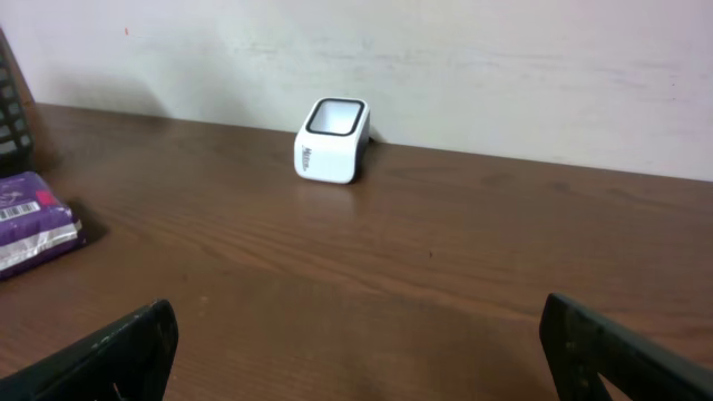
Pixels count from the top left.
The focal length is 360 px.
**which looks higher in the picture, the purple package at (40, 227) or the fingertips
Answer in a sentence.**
In the picture, the purple package at (40, 227) appears higher than the fingertips.

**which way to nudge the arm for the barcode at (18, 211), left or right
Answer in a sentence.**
To bring the tool in line with the barcode at (18, 211), nudge it left.

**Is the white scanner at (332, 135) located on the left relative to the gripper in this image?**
Yes

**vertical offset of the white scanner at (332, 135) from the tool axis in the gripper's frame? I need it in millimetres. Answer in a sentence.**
In gripper coordinates, the vertical correction needed to align with the white scanner at (332, 135) is 52 millimetres down.

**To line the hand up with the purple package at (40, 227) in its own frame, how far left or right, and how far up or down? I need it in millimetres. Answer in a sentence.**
To center the purple package at (40, 227) on the tool axis, the gripper moves 312 millimetres to the left and 102 millimetres down.

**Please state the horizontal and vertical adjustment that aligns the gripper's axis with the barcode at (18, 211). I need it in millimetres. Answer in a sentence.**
The in-plane displacement from the gripper axis to the barcode at (18, 211) amounts to 338 millimetres to the left and 89 millimetres down.

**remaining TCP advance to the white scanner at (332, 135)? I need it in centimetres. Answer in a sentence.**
The along-axis distance from the fingertips to the white scanner at (332, 135) works out to 40.4 centimetres.

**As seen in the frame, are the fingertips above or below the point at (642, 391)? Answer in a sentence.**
The fingertips appear above the point at (642, 391) in the frame.

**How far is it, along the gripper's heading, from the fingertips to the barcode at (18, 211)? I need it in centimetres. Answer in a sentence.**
The gripper's remaining advance to be level with the barcode at (18, 211) is 24.7 centimetres.

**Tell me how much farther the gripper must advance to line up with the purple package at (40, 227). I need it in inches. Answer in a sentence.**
Ignoring sideways offset, the purple package at (40, 227) is ahead of the fingertips along the gripper's pointing direction by 9.3 inches.

